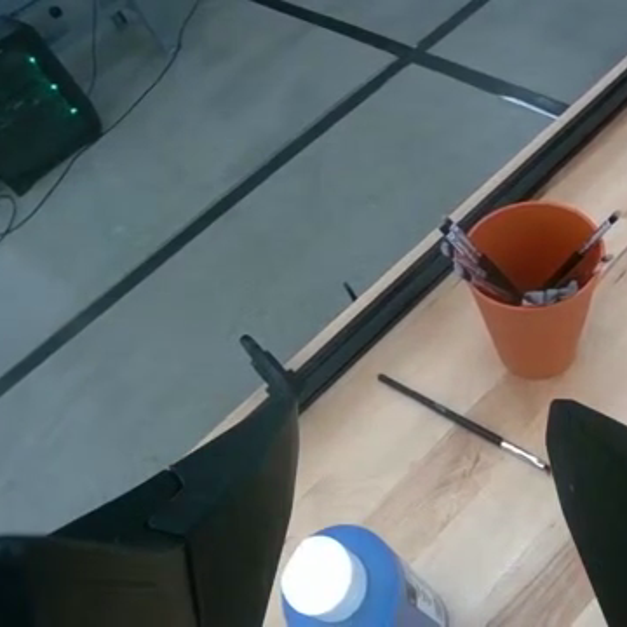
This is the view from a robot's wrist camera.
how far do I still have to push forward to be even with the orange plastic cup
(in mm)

261

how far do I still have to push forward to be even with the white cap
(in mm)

60

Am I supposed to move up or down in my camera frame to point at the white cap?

down

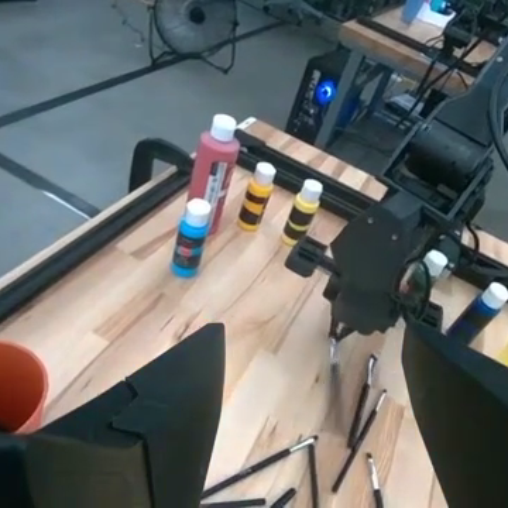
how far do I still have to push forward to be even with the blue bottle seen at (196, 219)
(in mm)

399

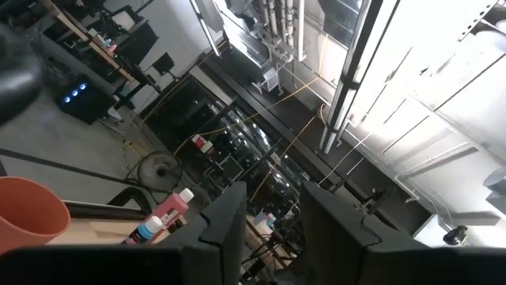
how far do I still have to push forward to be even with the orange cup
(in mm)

134

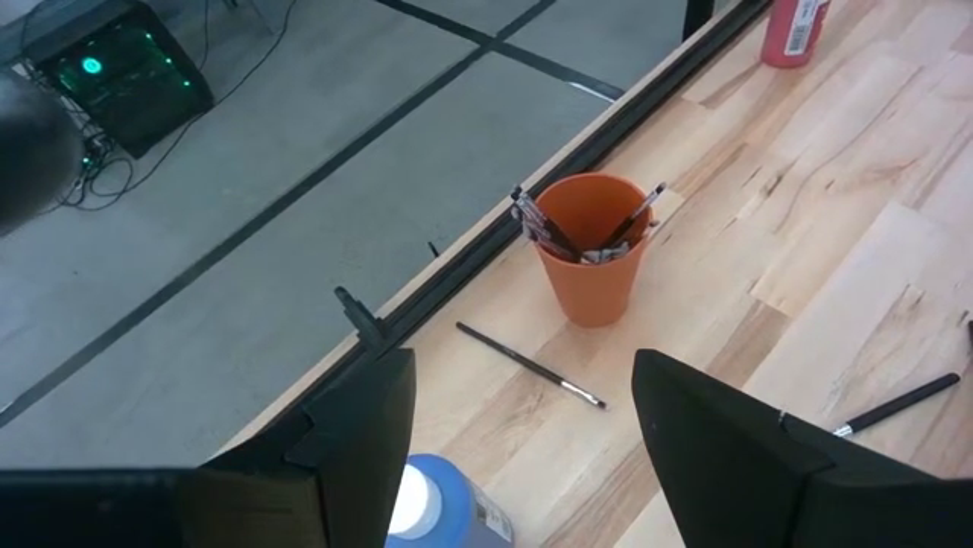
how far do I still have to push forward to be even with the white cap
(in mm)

56

